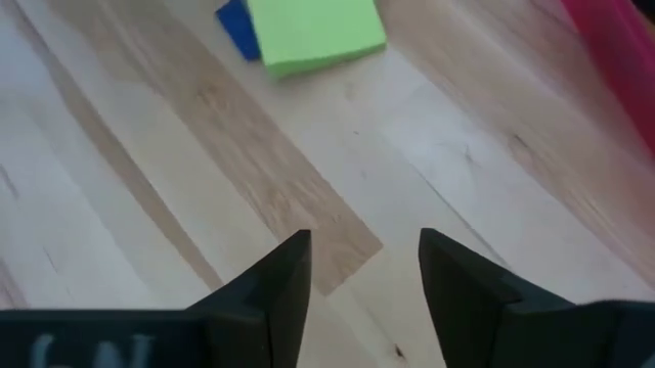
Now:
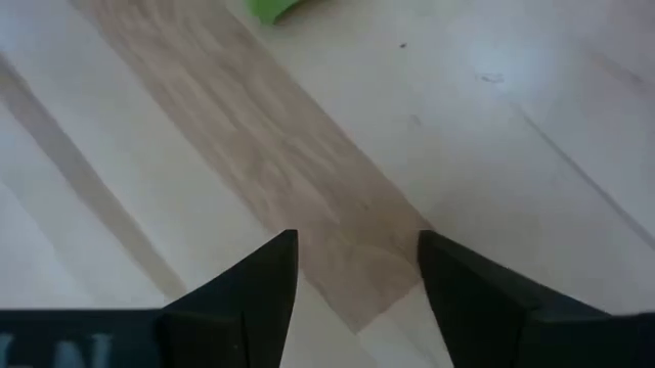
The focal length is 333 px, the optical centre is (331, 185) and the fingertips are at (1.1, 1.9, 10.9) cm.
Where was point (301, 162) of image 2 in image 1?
[298, 194]
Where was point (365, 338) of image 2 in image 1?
[332, 301]
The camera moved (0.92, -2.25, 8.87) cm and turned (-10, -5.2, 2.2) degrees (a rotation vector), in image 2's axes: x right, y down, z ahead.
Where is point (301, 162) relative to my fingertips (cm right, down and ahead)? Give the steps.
In image 1: (298, 194)
Lens distortion: small
Corrected for the turn = (298, 194) rotated by (10, 5.2, -2.2) degrees = (327, 136)
Disparity in x = 327 - 301 = 26 px
Pixels from centre = 327 - 331 = -4 px
Depth = (focal length · move right - pixels from centre · move ahead) / disparity = (333 · 0.92 - (-4) · 8.87) / 26 = (306.36 - (-35.48)) / 26 = 341.84 / 26 = 13.1 cm
Right of the camera = (x - centre x) · depth / focal length = (301 - 331) · 13.1 / 333 = -1.2 cm
Down from the camera = (y - centre y) · depth / focal length = (162 - 185) · 13.1 / 333 = -0.9 cm
From the fingertips = (right, down, depth) - fingertips = (-1.2, -0.9, 13.1) - (1.1, 1.9, 10.9) = (-2.3, -2.8, 2.2) cm
Is that point where the fingertips would close? no
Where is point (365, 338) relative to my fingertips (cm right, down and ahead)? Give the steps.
In image 1: (332, 301)
Lens distortion: small
Corrected for the turn = (332, 301) rotated by (10, 5.2, -2.2) degrees = (365, 239)
Disparity in y = 239 - 338 = -99 px
Pixels from centre = 239 - 185 = 54 px
Depth = (focal length · move down - pixels from centre · move ahead) / disparity = (333 · (-2.25) - 54 · 8.87) / (-99) = (-749.25 - 478.98) / (-99) = -1228.23 / (-99) = 12.4 cm
Right of the camera = (x - centre x) · depth / focal length = (365 - 331) · 12.4 / 333 = 1.3 cm
Down from the camera = (y - centre y) · depth / focal length = (338 - 185) · 12.4 / 333 = 5.7 cm
From the fingertips = (right, down, depth) - fingertips = (1.3, 5.7, 12.4) - (1.1, 1.9, 10.9) = (0.2, 3.8, 1.5) cm
Is that point where the fingertips would close? no
